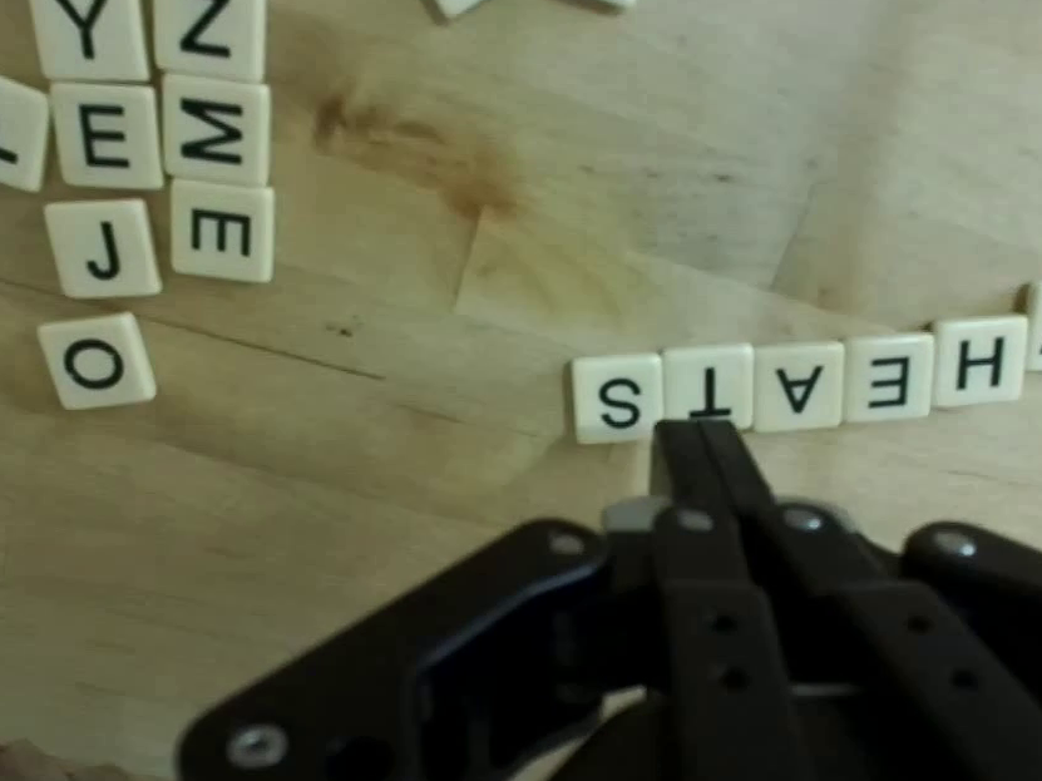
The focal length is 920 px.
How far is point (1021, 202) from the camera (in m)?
0.18
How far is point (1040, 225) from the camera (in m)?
0.18
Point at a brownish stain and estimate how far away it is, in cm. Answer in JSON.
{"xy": [401, 148], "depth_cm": 17.3}
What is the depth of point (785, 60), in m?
0.17
